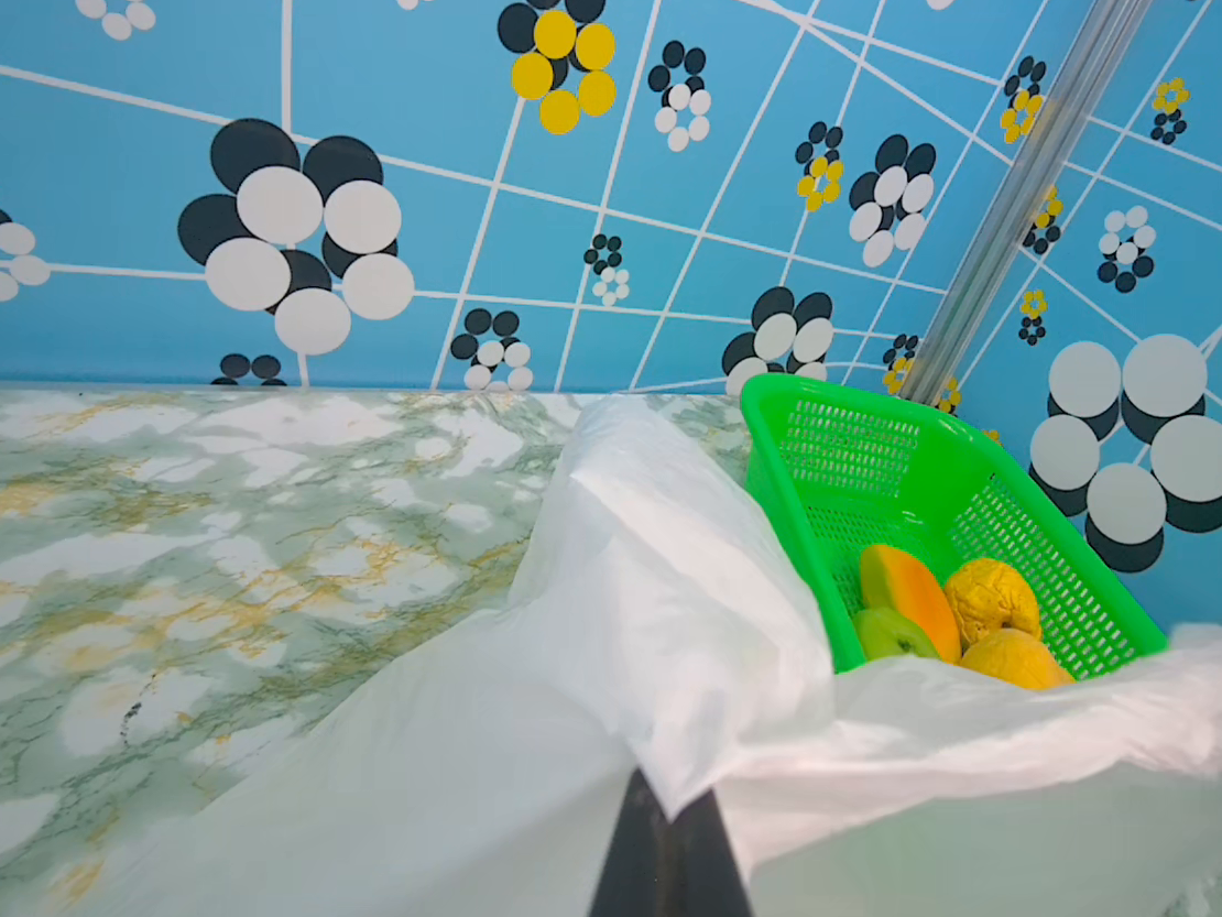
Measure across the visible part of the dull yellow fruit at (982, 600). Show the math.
True span ≈ 5.9 cm
Edges: (949, 603), (1034, 596)
Apparent span = √((1034 - 949)² + (603 - 596)²) = 85 px
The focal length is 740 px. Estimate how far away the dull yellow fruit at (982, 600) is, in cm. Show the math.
Depth = focal length · true span / apparent span = 740 · 5.9 / 85 = 51.4 cm
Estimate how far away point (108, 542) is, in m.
0.417
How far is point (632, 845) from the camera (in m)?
0.077
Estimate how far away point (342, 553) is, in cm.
46.2
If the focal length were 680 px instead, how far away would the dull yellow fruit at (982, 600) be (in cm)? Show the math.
Depth = focal length · true span / apparent span = 680 · 5.9 / 85 = 47.2 cm
